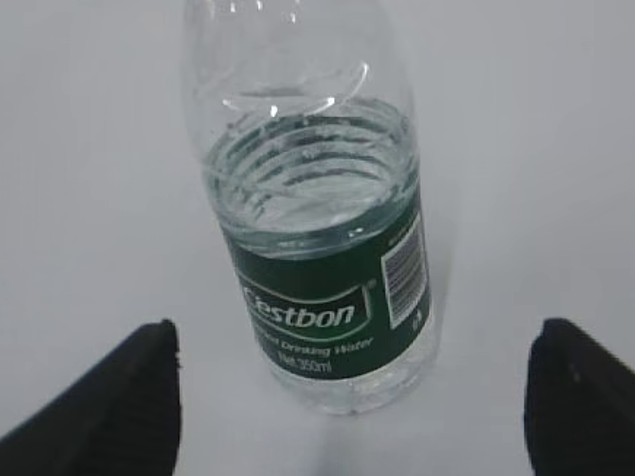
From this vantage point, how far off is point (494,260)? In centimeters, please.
About 27.2 cm

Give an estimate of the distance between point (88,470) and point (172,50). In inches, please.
About 15.5 in

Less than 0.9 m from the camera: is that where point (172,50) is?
Yep

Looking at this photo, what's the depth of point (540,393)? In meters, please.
About 0.110 m

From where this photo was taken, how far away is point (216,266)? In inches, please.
About 11.8 in

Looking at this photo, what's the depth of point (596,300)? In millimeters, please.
About 250 mm

